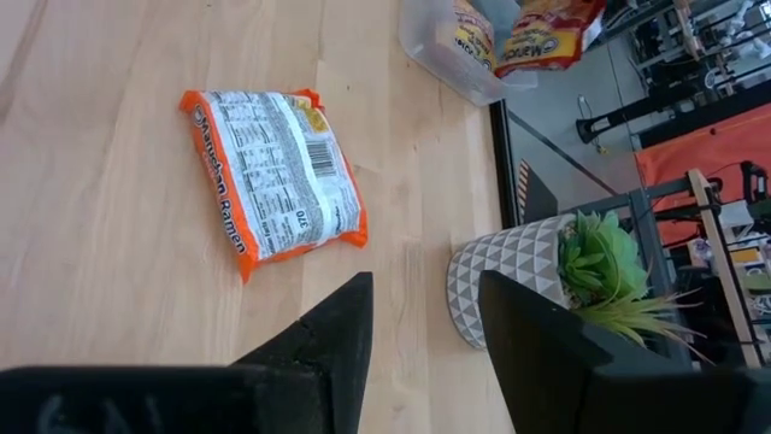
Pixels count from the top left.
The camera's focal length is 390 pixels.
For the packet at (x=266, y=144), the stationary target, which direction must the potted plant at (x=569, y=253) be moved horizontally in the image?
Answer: left
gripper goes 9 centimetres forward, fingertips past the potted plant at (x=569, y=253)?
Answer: no
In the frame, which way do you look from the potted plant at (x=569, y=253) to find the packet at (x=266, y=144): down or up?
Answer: up
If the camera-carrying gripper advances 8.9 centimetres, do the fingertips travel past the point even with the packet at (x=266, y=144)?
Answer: no
